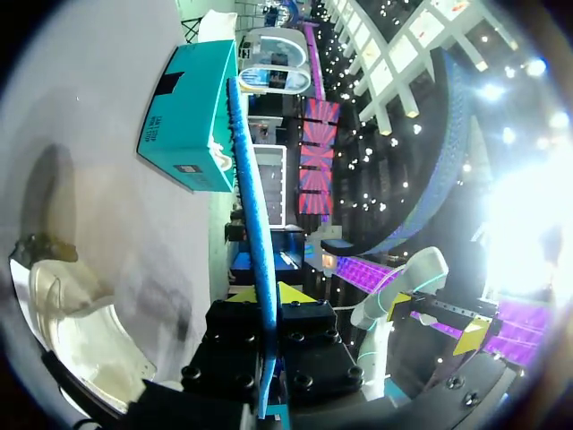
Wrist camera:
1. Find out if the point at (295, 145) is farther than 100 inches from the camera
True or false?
true
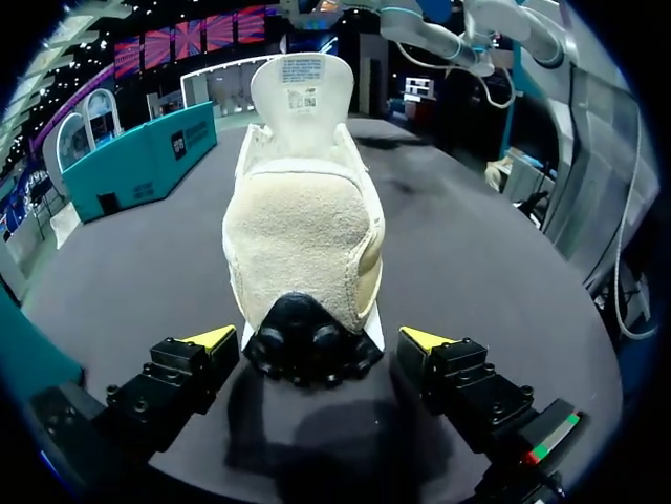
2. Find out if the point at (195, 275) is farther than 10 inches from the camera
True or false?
false
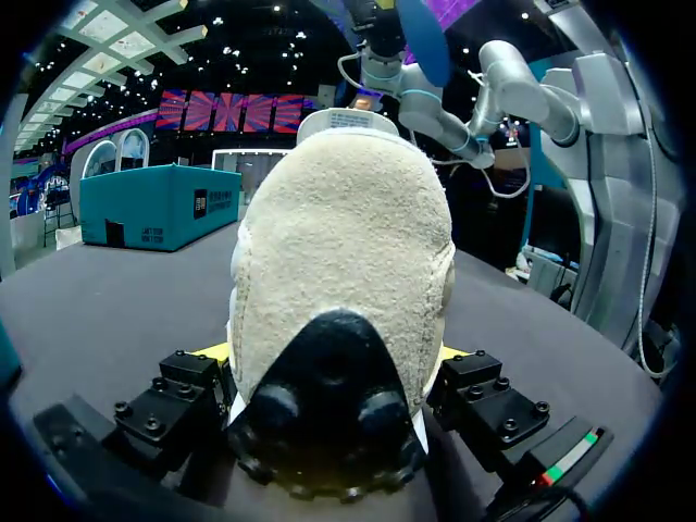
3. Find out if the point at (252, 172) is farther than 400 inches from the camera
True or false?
false
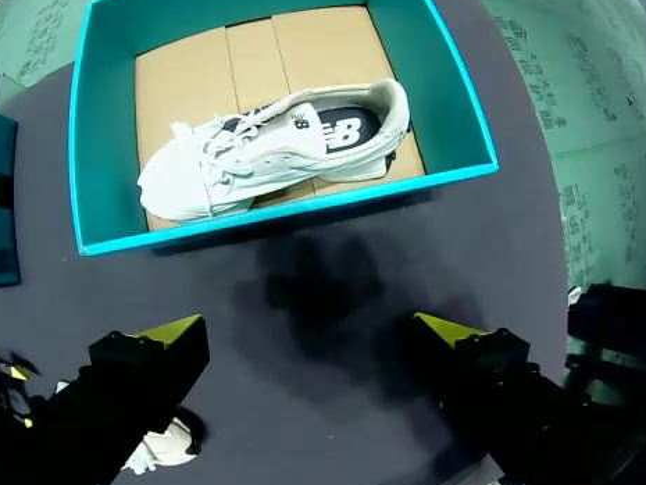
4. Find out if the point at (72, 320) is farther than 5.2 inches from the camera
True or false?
true
